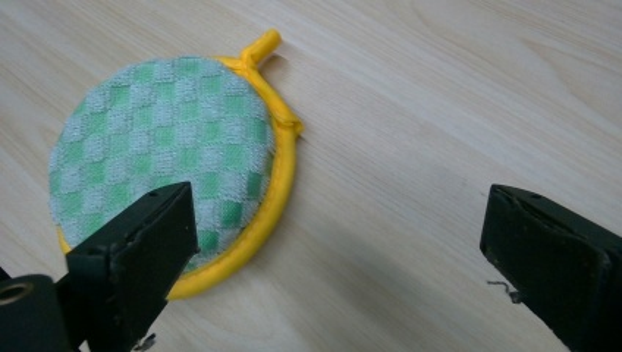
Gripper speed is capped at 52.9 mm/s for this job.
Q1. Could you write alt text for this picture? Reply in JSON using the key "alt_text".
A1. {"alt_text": "A round green checkered cloth pad with a yellow edge lies on a pale wood-grain surface between two black gripper fingers."}

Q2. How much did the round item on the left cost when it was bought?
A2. I can't tell what it cost from a photo.

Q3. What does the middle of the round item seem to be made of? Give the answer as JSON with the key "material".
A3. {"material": "woven, towel-like fabric"}

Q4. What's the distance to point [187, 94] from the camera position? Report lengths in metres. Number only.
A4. 0.144

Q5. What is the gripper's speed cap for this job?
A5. The gripper's speed is capped at 52.9 mm/s.

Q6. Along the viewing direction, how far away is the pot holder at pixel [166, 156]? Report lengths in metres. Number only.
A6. 0.137

